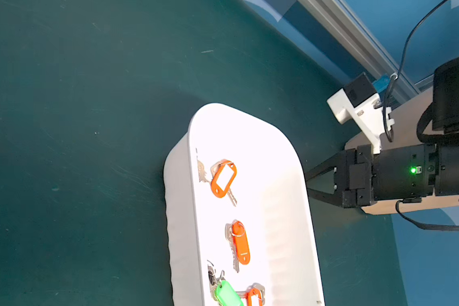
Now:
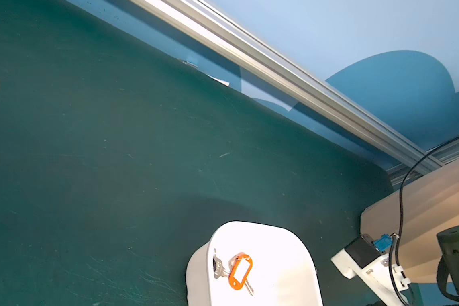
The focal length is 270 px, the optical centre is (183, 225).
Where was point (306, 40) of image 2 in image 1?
out of view
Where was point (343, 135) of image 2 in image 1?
[333, 59]
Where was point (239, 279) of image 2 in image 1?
[222, 187]
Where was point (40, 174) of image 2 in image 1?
out of view
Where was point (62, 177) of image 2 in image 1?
[5, 32]
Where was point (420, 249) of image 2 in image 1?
hidden
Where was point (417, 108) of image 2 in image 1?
[410, 28]
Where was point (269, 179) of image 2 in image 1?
[256, 90]
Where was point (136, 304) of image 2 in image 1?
[106, 196]
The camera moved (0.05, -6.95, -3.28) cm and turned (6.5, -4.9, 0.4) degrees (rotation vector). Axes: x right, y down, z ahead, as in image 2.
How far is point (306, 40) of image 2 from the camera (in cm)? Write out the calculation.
In image 1: out of view, so can't triangulate
Estimated depth ≈ 39.3 cm
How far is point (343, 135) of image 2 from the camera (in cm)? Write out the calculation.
In image 1: (333, 59)
Lens distortion: small, but non-square pixels can throw off triangulation
Estimated depth ≈ 55.4 cm
